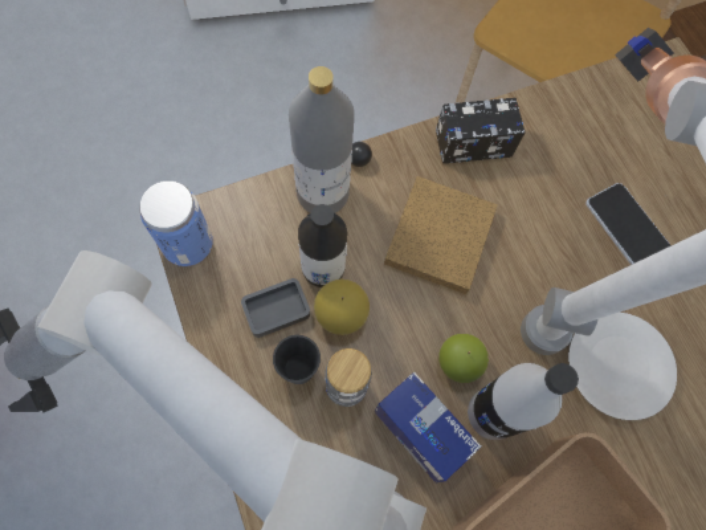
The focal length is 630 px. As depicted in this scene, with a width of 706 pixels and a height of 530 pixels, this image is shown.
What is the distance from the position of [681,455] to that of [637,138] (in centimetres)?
53.4

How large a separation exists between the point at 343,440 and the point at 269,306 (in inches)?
9.05

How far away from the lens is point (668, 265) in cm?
56.1

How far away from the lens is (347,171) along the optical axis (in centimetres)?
94.3

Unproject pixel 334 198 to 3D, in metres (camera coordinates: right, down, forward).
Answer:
(-0.029, -0.105, 0.986)

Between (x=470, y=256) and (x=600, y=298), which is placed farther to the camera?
(x=470, y=256)

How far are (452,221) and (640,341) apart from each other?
34.2 cm

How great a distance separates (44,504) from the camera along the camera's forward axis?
67.67 inches

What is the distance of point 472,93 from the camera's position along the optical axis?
2225 millimetres

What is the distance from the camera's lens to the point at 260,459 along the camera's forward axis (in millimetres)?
465

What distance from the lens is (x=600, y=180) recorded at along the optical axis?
108.1cm

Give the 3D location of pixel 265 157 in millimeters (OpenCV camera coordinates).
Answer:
(-293, -362, 2107)

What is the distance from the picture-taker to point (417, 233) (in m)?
1.004

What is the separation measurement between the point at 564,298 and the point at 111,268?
56.9 cm

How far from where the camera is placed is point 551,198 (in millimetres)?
1066

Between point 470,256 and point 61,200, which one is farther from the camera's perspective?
point 61,200

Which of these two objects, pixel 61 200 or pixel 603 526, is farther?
pixel 61 200
